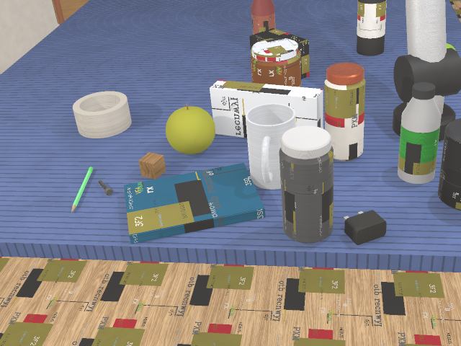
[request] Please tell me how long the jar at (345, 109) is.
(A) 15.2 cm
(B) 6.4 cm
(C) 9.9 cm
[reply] (A) 15.2 cm
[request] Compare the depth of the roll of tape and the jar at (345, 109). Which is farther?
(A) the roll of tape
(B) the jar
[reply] (A) the roll of tape
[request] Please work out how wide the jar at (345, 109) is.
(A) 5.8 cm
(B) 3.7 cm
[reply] (A) 5.8 cm
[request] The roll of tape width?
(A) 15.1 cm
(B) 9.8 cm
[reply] (B) 9.8 cm
